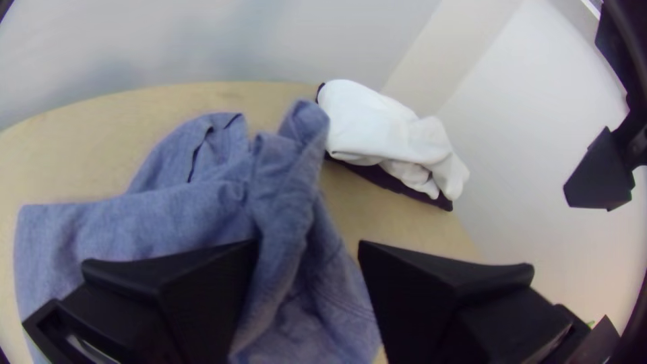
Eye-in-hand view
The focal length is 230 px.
What's the range from the camera to the shirt at x=134, y=226? Report lengths in cm.
Answer:
11.2 cm
Determine whether the spot at pixel x=150, y=68 or the spot at pixel x=244, y=78 is closer to the camera.
Answer:
The spot at pixel x=150, y=68
Distance from camera to the spot at pixel x=147, y=86: does it exceed 60 cm? Yes or no?
Answer:
No
Can you tell me which is farther away, the spot at pixel x=459, y=55 or the spot at pixel x=355, y=139?
Answer:
The spot at pixel x=459, y=55
With the spot at pixel x=149, y=44 as zero, what's the depth of the spot at pixel x=360, y=22? Report lengths in cm.
Answer:
20.4 cm
